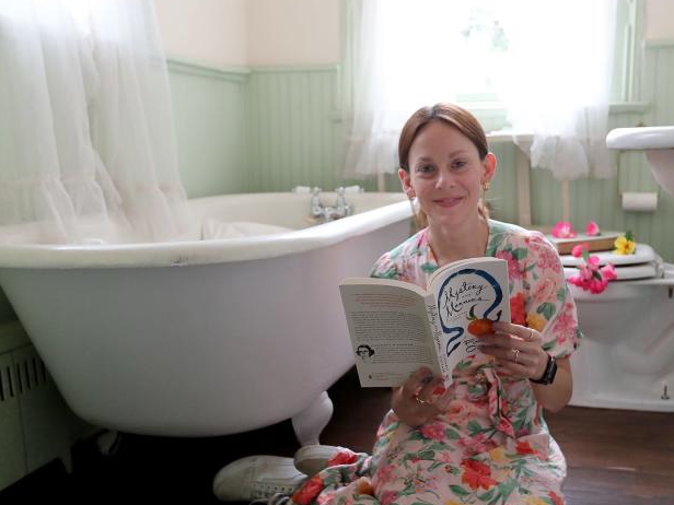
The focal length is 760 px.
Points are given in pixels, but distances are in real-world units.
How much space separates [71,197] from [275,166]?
1.48 m

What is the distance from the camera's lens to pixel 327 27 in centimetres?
317

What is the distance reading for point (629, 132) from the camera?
156 centimetres

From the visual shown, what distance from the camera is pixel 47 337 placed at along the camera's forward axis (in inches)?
63.2

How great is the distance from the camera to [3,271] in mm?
1591

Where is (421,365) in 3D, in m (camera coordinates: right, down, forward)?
(0.14, 0.18, 1.21)

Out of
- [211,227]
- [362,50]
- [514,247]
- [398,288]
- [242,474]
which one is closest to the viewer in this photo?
[398,288]

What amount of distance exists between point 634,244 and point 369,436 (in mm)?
1053

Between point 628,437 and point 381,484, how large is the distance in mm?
911

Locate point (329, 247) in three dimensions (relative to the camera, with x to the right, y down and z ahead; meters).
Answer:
(-0.01, -0.01, 1.68)

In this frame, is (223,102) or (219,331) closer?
(219,331)

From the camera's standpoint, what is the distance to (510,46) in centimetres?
286

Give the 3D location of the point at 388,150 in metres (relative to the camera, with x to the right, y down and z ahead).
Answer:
(0.20, -0.39, 2.94)

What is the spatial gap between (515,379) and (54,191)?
1135 mm

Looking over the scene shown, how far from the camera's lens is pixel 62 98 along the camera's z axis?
189 centimetres

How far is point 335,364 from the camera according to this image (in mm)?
1820

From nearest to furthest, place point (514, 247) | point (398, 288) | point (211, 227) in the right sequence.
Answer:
1. point (398, 288)
2. point (514, 247)
3. point (211, 227)

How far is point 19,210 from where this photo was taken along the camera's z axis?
5.86ft

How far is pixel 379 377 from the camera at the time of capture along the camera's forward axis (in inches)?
48.9

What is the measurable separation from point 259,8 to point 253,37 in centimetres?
12

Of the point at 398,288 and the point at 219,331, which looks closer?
the point at 398,288

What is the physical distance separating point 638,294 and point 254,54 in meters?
1.94

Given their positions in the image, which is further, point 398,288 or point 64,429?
point 64,429
